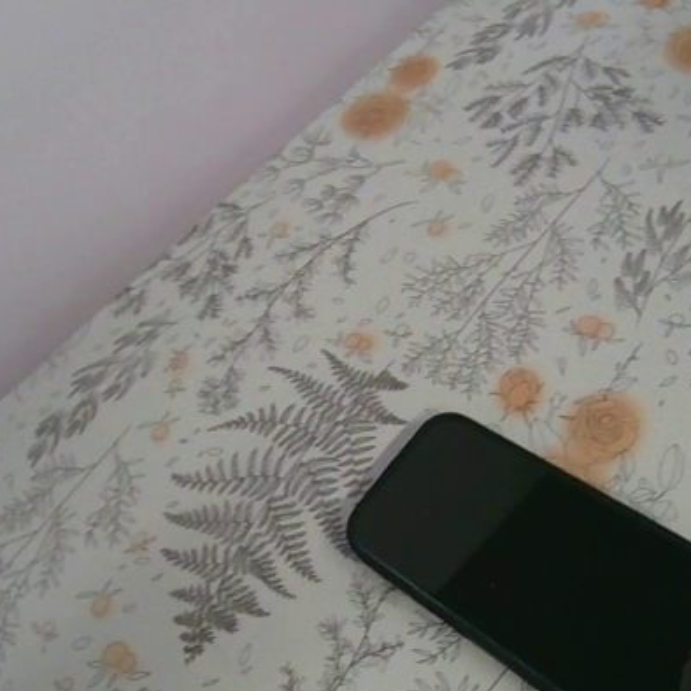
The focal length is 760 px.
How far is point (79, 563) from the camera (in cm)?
35.5
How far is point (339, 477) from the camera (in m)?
0.340
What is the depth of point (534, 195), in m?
0.389
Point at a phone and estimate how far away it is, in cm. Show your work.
Pixel: (590, 597)
Opposite edges: (505, 662), (618, 502)
Size in the image = √((618 − 505)² + (662 − 502)²) = 196 px
Actual size ≈ 7.5 cm
Depth = focal length × actual size ÷ size in the image = 760 × 7.5 ÷ 196 = 29.1 cm
